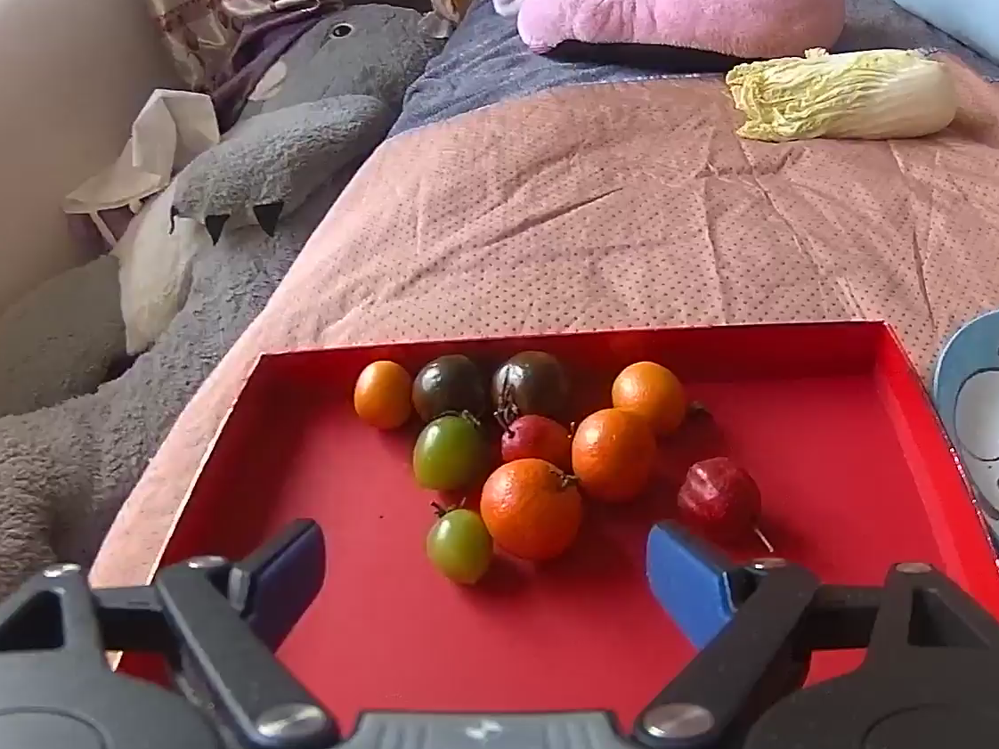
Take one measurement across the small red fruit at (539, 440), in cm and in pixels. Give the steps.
Physical size ≈ 2.9 cm
Edges: (503, 435), (570, 446)
Size in pixels = √((570 - 503)² + (446 - 435)²) = 68 px
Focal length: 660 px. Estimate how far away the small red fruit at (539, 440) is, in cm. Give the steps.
Distance = focal length × physical size / size in pixels = 660 × 2.9 / 68 = 28.1 cm
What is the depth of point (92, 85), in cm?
110.8
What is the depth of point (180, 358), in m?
0.765
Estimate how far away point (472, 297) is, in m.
0.399
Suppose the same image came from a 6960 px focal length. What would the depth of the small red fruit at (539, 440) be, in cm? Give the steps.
Distance = focal length × physical size / size in pixels = 6960 × 2.9 / 68 = 296.8 cm
